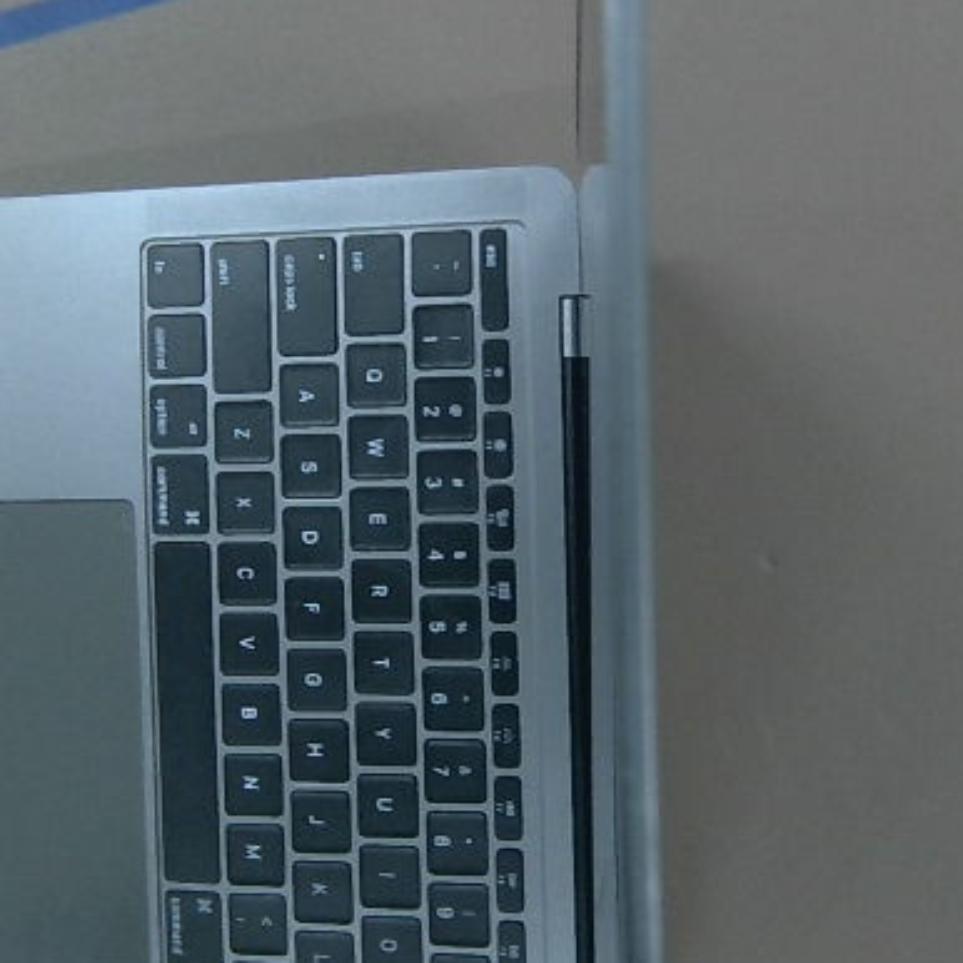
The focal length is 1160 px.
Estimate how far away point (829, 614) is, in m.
0.331
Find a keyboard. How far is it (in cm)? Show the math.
Position in the image: (348, 799)
Edge pixels: (154, 648), (516, 637)
Apparent span = √((516 - 154)² + (648 - 637)²) = 362 px
Physical span ≈ 8.4 cm
Depth = focal length · physical span / apparent span = 1160 · 8.4 / 362 = 26.9 cm
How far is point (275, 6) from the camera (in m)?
0.335
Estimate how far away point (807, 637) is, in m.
0.332
